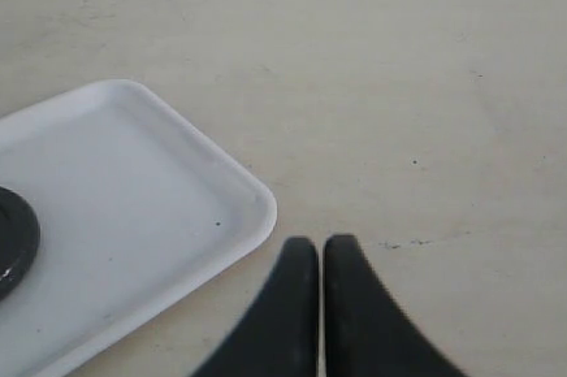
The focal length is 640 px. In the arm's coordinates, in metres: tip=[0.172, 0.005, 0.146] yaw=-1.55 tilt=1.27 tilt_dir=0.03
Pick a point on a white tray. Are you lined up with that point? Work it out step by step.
White tray: at (146, 209)
Spot straight below the gripper: below the image
Offset right in the image ≈ -0.098 m
Offset up in the image ≈ 0.179 m
Image right, in the arm's axes = (cos(yaw), sin(yaw)) = (cos(-1.55), sin(-1.55)) = (0.021, -1.000)
Image up, in the arm's axes = (-sin(yaw), cos(yaw)) = (1.000, 0.021)
Move = offset right * image right + offset up * image up = -0.098 * (0.021, -1.000) + 0.179 * (1.000, 0.021) = (0.177, 0.102) m
Goal = tip + move = (0.172, 0.005) + (0.177, 0.102) = (0.349, 0.107) m
Length of the move = sqrt(0.177^2 + 0.102^2) = 0.204 m
Lined up (within 0.02 m)? 0.204 >= 0.02, so no
